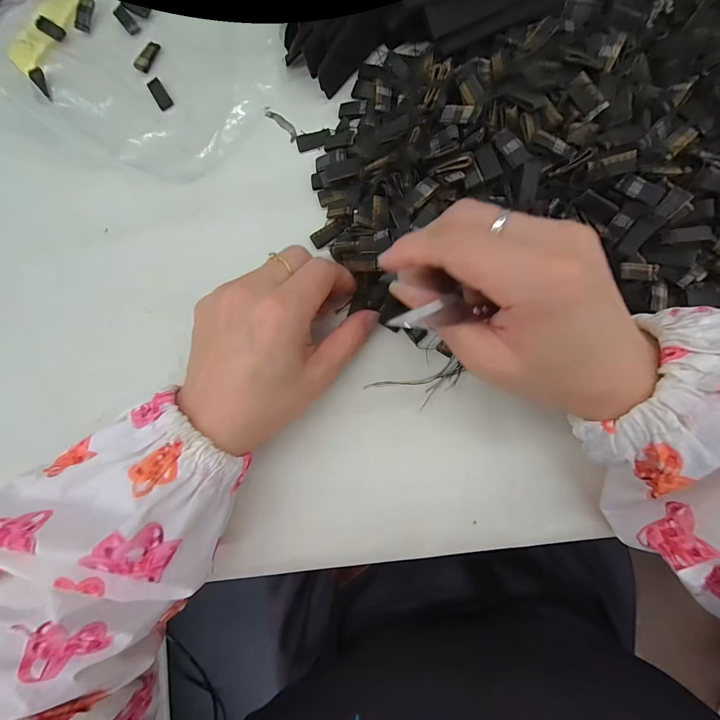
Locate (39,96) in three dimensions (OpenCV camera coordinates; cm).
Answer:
(-24.4, -20.1, 25.6)

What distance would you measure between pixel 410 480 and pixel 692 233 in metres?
0.207

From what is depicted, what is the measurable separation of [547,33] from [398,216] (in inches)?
5.38

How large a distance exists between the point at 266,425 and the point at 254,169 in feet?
0.637

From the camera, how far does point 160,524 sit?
0.140m

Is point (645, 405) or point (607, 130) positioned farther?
point (607, 130)

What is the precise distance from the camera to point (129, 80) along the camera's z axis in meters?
0.254

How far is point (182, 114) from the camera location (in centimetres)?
24.7

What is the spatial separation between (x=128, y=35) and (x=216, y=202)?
0.151m

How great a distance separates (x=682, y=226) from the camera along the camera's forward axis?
184 millimetres

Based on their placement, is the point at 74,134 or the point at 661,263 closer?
the point at 661,263

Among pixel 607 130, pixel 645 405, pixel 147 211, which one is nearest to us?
pixel 645 405

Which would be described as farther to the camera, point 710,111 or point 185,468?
point 710,111

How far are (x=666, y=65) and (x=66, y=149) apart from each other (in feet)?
1.337

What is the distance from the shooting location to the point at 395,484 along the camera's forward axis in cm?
20.5

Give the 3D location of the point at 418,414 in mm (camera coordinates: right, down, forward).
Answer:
(35, 33, 203)

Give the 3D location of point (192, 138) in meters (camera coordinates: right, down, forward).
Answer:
(-0.121, -0.160, 0.243)

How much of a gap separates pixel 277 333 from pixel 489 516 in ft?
0.513

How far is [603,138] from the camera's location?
0.577 feet

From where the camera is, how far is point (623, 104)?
17.5 cm

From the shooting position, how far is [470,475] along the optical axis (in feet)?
0.641

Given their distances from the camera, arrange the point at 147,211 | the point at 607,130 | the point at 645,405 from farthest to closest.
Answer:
the point at 147,211 > the point at 607,130 > the point at 645,405

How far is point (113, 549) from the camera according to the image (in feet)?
0.422
